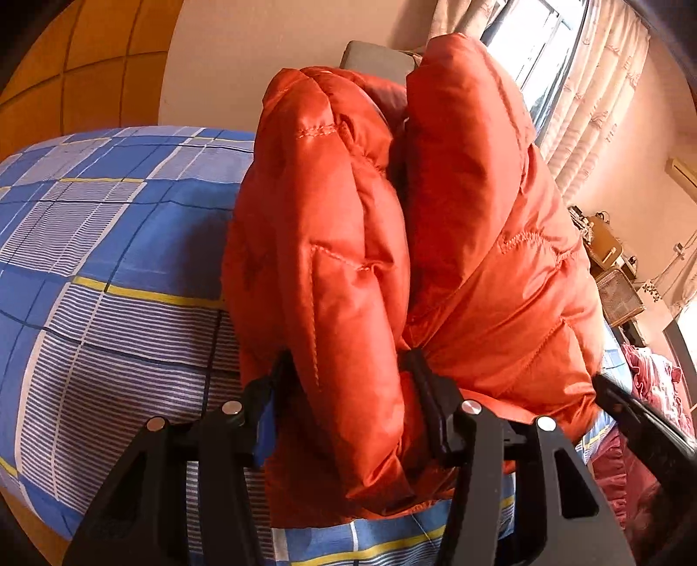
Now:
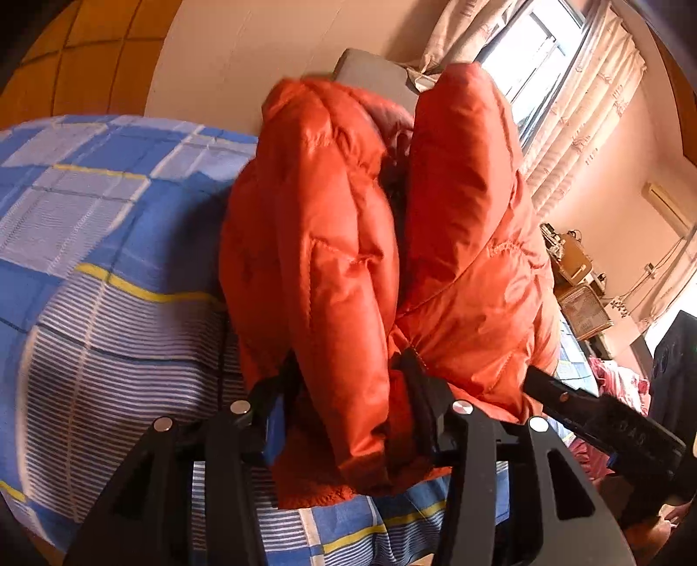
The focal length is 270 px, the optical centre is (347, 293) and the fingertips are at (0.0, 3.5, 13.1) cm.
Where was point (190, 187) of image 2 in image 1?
[186, 186]
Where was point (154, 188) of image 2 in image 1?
[150, 189]
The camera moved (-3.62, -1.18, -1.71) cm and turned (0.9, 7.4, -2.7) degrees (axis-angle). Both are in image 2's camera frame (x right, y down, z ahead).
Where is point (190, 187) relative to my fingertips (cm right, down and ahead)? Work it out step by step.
Match in image 1: (186, 186)
Lens distortion: too large to triangulate
Depth ≈ 22.8 cm
Right of the camera ≈ -16.3 cm
Down from the camera ≈ -11.0 cm
From the fingertips = (right, down, depth) - fingertips = (-16.3, -11.0, 22.8) - (0.0, 3.5, 13.1) = (-16.3, -14.5, 9.7) cm
Would closing now pinch that exact spot? no
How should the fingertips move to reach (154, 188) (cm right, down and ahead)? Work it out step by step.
Match in image 1: (150, 189)
Lens distortion: too large to triangulate
Depth ≈ 20.3 cm
Right of the camera ≈ -19.3 cm
Down from the camera ≈ -10.5 cm
From the fingertips = (right, down, depth) - fingertips = (-19.3, -10.5, 20.3) - (0.0, 3.5, 13.1) = (-19.3, -14.0, 7.2) cm
Would closing now pinch that exact spot? no
